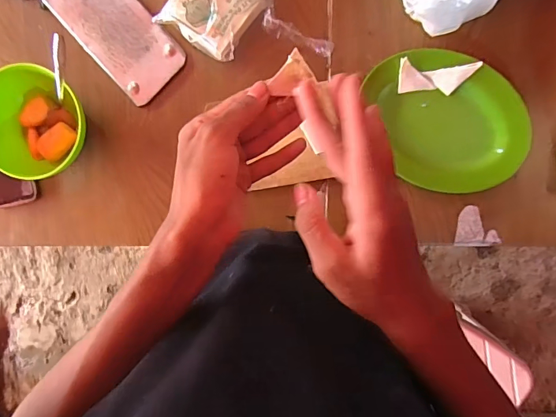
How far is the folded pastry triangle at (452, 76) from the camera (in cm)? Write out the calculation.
Opposite edges: (423, 75), (483, 62)
True span ≈ 8.4 cm
Apparent span = √((483 - 423)² + (75 - 62)²) = 61 px
Focal length ≈ 410 px
Depth = focal length · true span / apparent span = 410 · 8.4 / 61 = 56.5 cm
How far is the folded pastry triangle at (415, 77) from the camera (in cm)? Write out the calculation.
Opposite edges: (397, 87), (436, 87)
True span ≈ 5.3 cm
Apparent span = 436 - 397 = 39 px
Depth = focal length · true span / apparent span = 410 · 5.3 / 39 = 55.7 cm
